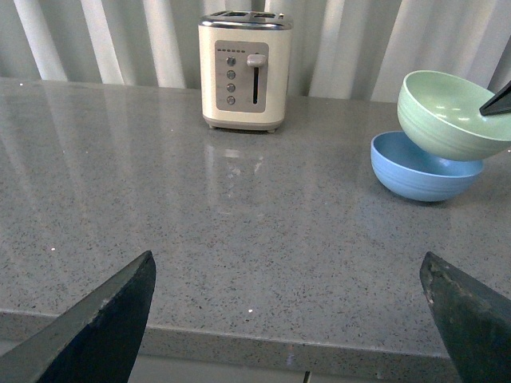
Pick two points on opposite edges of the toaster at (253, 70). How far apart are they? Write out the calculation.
Real size ≈ 14.1 cm
Opposite edges: (201, 67), (287, 73)
Size in the image = sqrt((287 - 201)^2 + (73 - 67)^2) = 86 px
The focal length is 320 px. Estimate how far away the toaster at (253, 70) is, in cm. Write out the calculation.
Distance = focal length * real size / size in the image = 320 * 14.1 / 86 = 52.5 cm
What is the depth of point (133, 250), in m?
0.310
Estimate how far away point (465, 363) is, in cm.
8.2
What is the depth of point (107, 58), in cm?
79.4
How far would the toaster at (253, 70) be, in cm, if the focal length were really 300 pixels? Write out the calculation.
Distance = focal length * real size / size in the image = 300 * 14.1 / 86 = 49.2 cm
